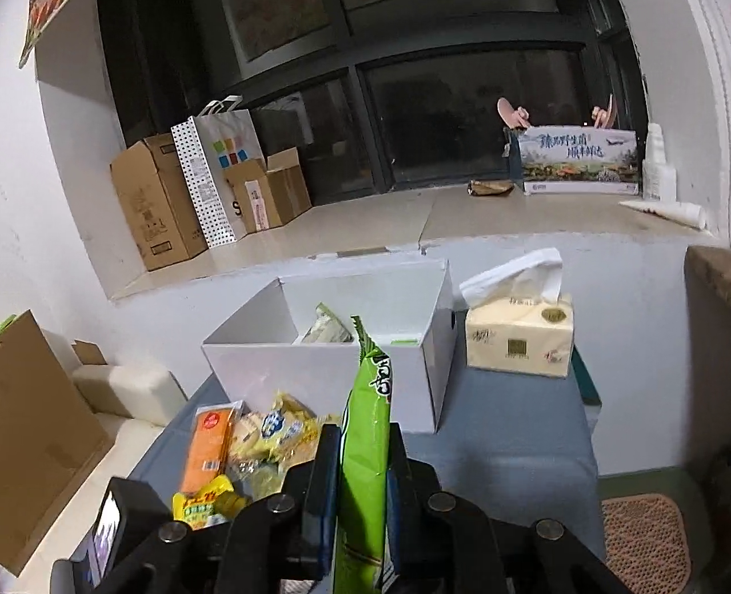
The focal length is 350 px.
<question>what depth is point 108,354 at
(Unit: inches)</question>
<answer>about 38.9 in</answer>
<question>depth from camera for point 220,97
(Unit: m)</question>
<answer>about 1.043 m</answer>
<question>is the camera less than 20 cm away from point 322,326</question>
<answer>no</answer>
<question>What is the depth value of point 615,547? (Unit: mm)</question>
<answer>about 523 mm</answer>
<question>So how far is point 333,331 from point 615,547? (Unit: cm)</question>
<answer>about 84.9 cm</answer>
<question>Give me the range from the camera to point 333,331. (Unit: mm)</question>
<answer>about 522 mm</answer>
